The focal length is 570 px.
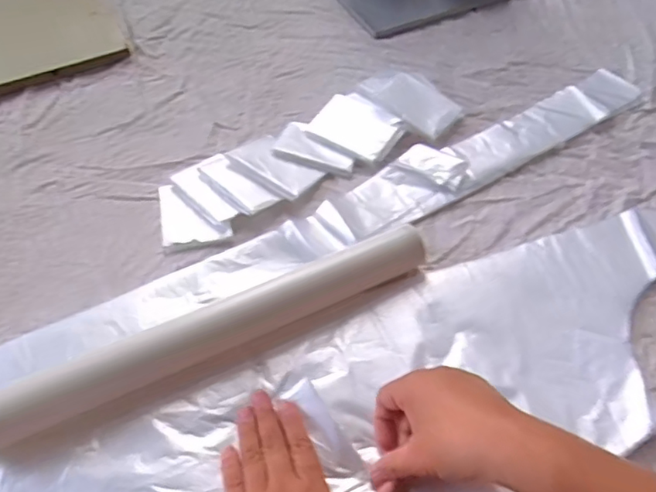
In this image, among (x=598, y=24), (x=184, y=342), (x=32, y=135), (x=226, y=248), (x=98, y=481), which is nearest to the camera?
(x=98, y=481)

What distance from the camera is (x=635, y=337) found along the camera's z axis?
1.499 ft

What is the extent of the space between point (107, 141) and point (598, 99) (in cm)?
53.7

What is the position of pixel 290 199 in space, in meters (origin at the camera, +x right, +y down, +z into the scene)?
(-0.035, -0.044, 0.544)

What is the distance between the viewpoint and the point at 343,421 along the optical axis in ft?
1.369

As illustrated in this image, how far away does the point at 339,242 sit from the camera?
51.1 centimetres

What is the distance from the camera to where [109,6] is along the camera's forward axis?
2.518 feet

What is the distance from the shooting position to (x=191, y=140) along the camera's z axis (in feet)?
2.020

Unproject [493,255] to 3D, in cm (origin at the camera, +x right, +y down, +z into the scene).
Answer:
(14.7, 0.9, 50.3)

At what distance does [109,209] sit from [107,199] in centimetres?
1.6

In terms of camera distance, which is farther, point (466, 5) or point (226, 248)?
point (466, 5)

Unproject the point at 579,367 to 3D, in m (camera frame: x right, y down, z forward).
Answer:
(0.196, 0.095, 0.436)

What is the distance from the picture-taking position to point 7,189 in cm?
57.4

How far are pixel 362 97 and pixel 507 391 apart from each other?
0.350 meters

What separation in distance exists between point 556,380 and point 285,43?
0.514 metres

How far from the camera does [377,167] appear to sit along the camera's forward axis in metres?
0.582

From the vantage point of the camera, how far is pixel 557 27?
72.7 centimetres

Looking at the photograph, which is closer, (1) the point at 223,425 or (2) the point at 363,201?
(1) the point at 223,425

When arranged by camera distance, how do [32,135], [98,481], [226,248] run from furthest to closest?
[32,135] → [226,248] → [98,481]

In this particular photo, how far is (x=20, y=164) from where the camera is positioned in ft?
1.961

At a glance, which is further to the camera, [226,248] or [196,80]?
[196,80]

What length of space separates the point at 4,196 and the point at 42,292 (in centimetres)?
13.3

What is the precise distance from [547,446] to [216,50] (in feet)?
1.937
